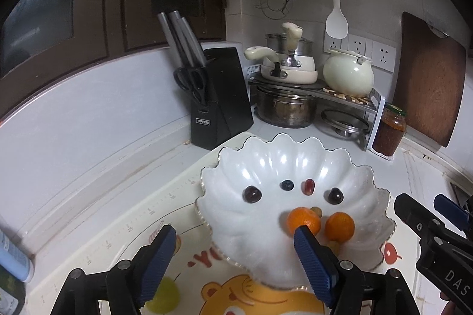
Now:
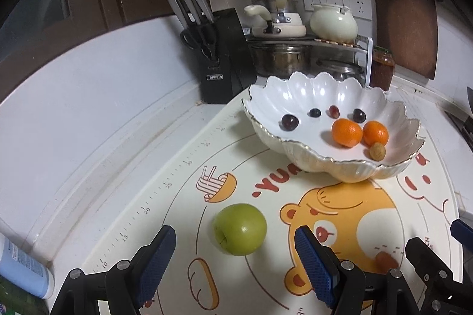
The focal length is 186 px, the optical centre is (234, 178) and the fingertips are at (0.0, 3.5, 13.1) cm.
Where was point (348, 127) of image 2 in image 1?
[302, 223]
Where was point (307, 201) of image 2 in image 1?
[231, 285]
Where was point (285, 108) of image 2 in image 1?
[257, 175]
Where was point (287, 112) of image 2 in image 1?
[256, 181]
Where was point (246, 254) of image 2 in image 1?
[162, 313]
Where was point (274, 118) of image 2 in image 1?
[240, 186]
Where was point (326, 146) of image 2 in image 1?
[278, 231]
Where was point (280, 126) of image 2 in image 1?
[242, 196]
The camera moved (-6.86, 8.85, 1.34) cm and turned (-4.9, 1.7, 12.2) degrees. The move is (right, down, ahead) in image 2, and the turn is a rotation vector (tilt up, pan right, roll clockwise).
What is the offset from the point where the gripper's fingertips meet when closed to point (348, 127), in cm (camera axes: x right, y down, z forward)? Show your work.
In image 1: (302, 223)
Lens distortion: too large to triangulate
Depth ≈ 21.6 cm
Right of the camera ≈ 15.6 cm
Down from the camera ≈ -7.0 cm
Offset = (right, down, depth) − fingertips = (15.6, -7.0, 21.6) − (0.0, 3.5, 13.1) = (15.6, -10.5, 8.5) cm
Between the fingers? no
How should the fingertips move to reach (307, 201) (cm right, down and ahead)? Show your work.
In image 1: (231, 285)
Lens distortion: too large to triangulate
Depth ≈ 20.4 cm
Right of the camera ≈ 8.4 cm
Down from the camera ≈ 2.7 cm
Offset = (right, down, depth) − fingertips = (8.4, 2.7, 20.4) − (0.0, 3.5, 13.1) = (8.4, -0.8, 7.3) cm
Between the fingers? no
